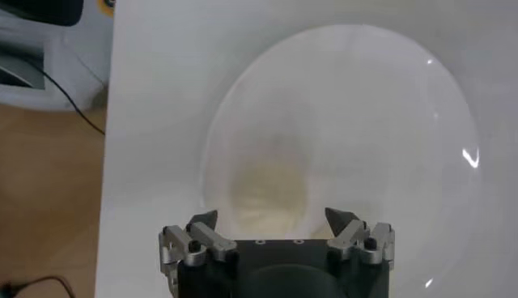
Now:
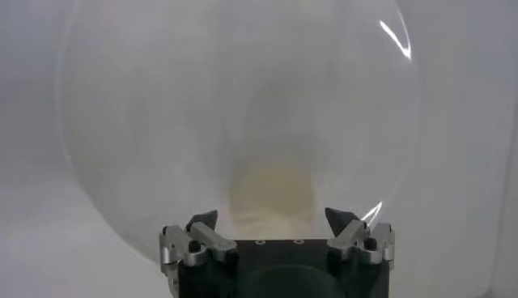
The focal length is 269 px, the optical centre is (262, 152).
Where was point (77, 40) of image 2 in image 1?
[215, 117]
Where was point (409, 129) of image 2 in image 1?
[465, 202]
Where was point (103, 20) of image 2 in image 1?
[236, 104]
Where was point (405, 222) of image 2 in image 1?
[457, 286]
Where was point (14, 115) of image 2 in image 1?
[162, 168]
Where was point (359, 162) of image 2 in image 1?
[419, 227]
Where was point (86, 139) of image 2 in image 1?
[210, 191]
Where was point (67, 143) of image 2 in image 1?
[194, 192]
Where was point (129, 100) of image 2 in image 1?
[244, 163]
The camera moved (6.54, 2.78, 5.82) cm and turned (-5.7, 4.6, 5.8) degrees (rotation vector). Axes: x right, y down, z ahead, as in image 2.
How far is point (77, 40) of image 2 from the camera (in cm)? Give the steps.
Same point in image 1: (215, 117)
Lens distortion: small
Without the rotation = (215, 117) rotated by (5.7, -4.6, -5.8) degrees = (187, 95)
Parallax in x = 187 - 77 = 110 px
Pixels from centre = 187 - 262 = -75 px
Depth = (focal length × move right - pixels from centre × move ahead) / parallax = (269 × 6.54 - (-75) × 5.82) / 110 = (1759.26 - (-436.5)) / 110 = 2195.76 / 110 = 20.0 cm
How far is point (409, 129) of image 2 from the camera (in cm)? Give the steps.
Same point in image 1: (465, 202)
Lens distortion: small
Without the rotation = (465, 202) rotated by (5.7, -4.6, -5.8) degrees = (434, 155)
Parallax in y = 155 - 129 = 26 px
Pixels from centre = 155 - 152 = 3 px
Depth = (focal length × move down - pixels from centre × move ahead) / parallax = (269 × 2.78 - 3 × 5.82) / 26 = (747.82 - 17.46) / 26 = 730.36 / 26 = 28.1 cm
